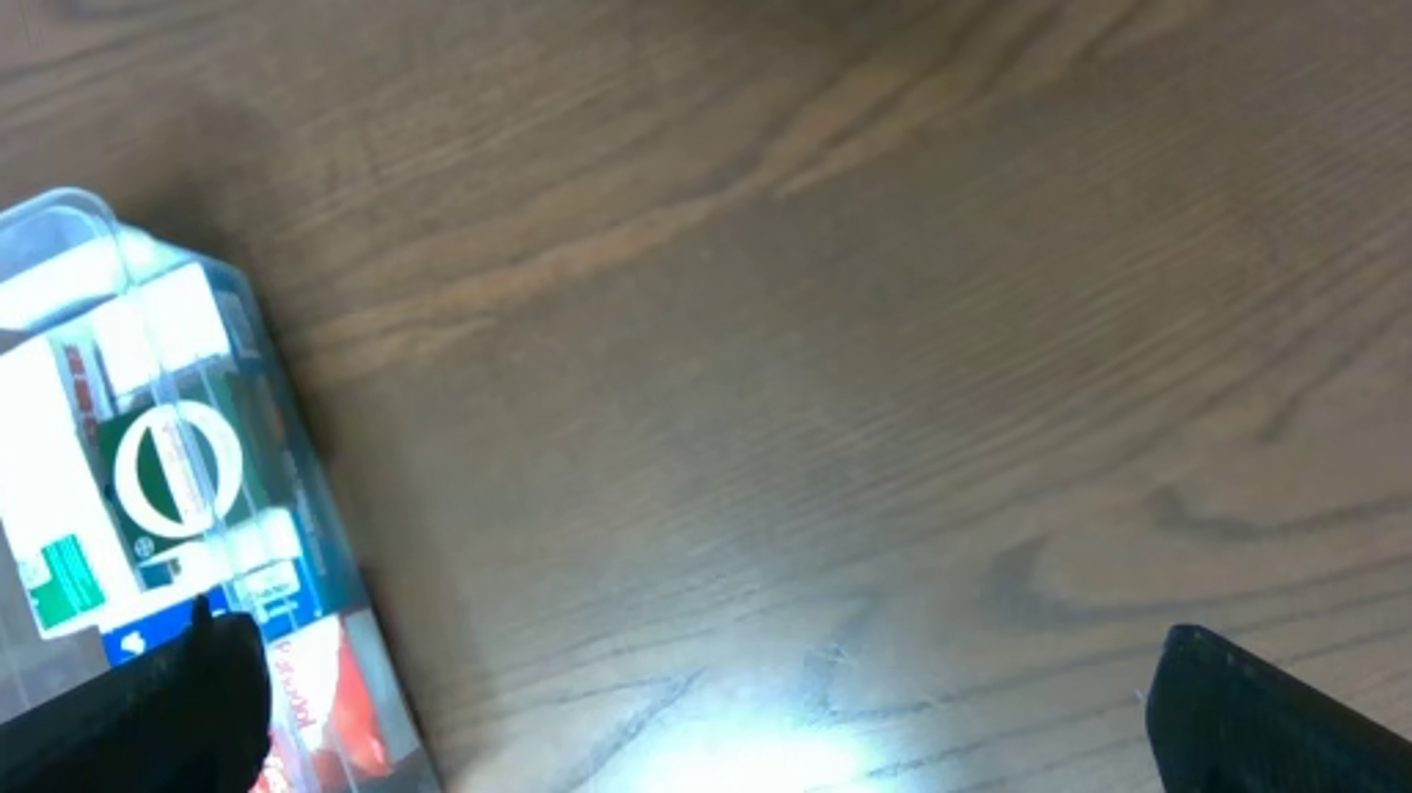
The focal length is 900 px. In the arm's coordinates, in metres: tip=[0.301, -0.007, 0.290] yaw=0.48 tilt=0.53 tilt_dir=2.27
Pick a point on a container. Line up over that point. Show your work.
Container: pixel (34, 607)
Spot straight below the gripper: (797, 504)
Error right in the picture: about -0.323 m
Error up in the picture: about -0.045 m
Picture right, in the arm's axes = (cos(yaw), sin(yaw)) = (cos(0.48), sin(0.48)) = (0.887, 0.462)
Picture up, in the arm's axes = (-sin(yaw), cos(yaw)) = (-0.462, 0.887)
Move = error right * picture right + error up * picture up = -0.323 * (0.887, 0.462) + (-0.045) * (-0.462, 0.887) = (-0.266, -0.189) m
Target = tip + move = (0.301, -0.007) + (-0.266, -0.189) = (0.035, -0.196) m
Distance to move = sqrt((-0.266)^2 + (-0.189)^2) = 0.326 m
Lined up before the move (within 0.02 m)? 0.326 >= 0.02, so no
